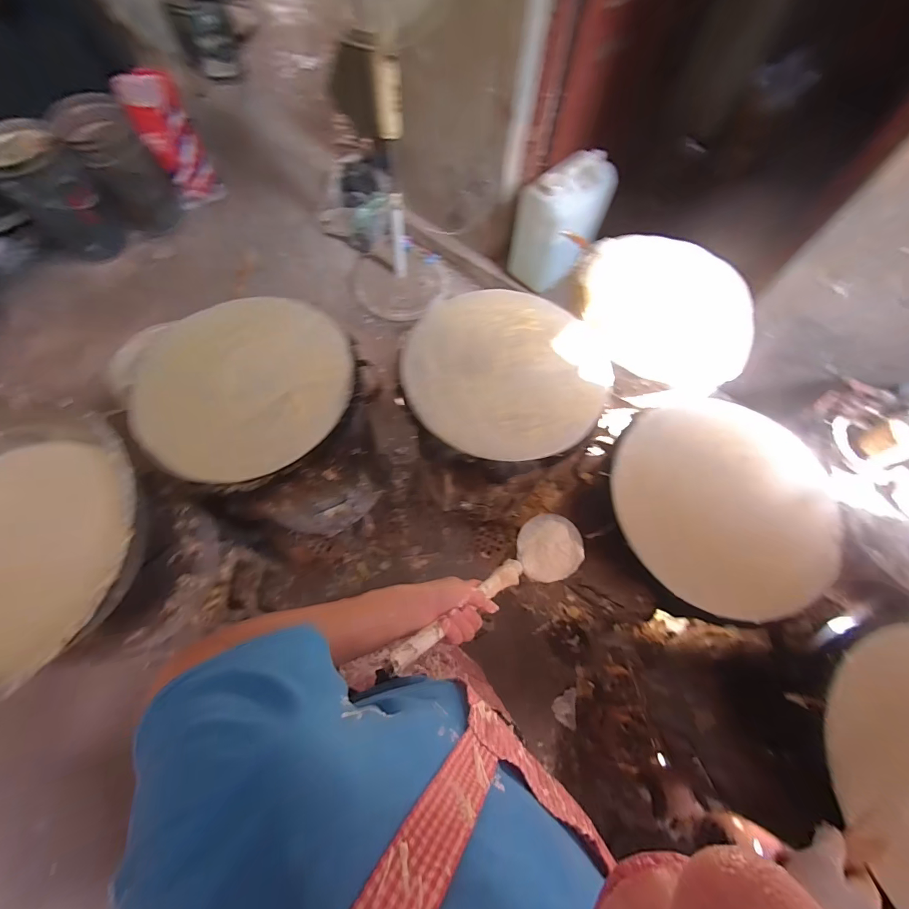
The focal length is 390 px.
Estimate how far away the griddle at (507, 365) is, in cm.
74.7
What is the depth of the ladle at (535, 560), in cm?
50.9
